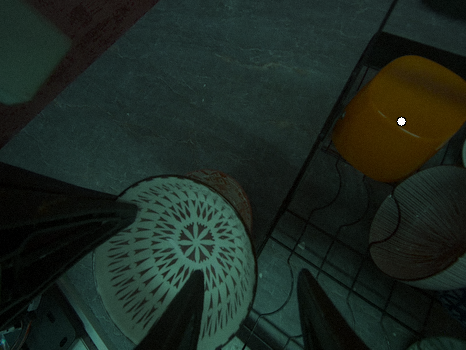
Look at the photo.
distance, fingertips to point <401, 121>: 189 millimeters
